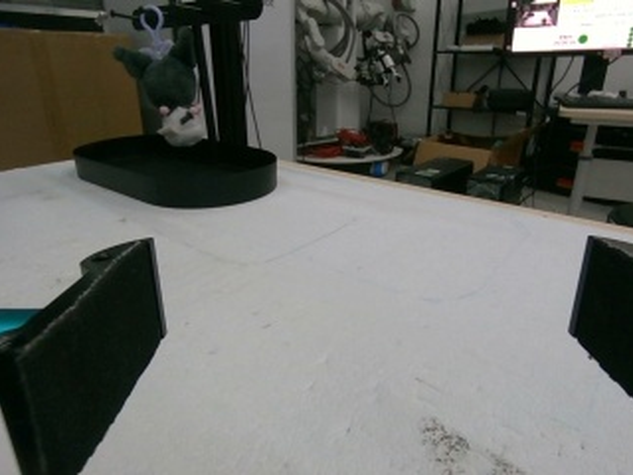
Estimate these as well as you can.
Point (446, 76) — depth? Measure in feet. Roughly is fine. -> 10 feet.
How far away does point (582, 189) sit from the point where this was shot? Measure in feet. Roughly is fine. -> 5 feet.
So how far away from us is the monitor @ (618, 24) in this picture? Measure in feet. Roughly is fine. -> 4 feet.
